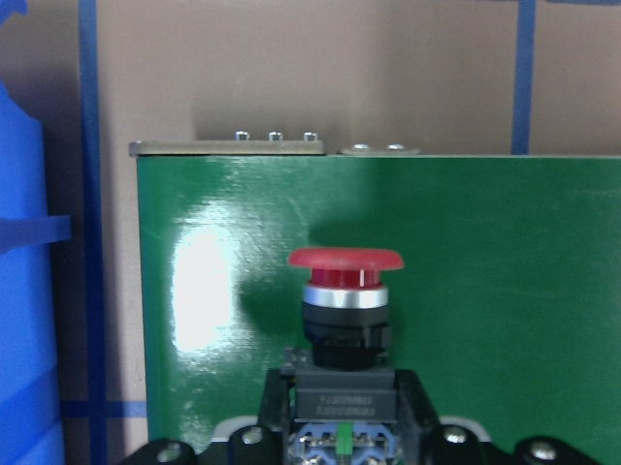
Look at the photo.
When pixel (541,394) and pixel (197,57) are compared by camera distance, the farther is pixel (197,57).
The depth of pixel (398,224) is 19.0 cm.
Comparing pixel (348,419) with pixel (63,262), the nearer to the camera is pixel (348,419).
